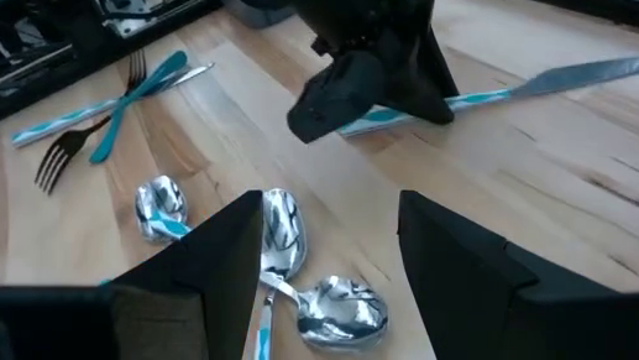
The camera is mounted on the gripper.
Prompt: How far is it from the fingertips to the teal handle at pixel x=174, y=62 in millimetres? Reply in plain English.
Response: It's 384 millimeters.

Prompt: How far does the hand have to reach forward to get level with the striped handle at pixel x=266, y=321 in millimetres? Reply in plain English.
Response: 67 millimeters in the pointing direction.

Prompt: Across and up/down, how far is the striped handle at pixel x=266, y=321 from where the TCP is pointing in millimetres? Reply in plain English.
Response: Slide 27 millimeters left and 109 millimeters down.

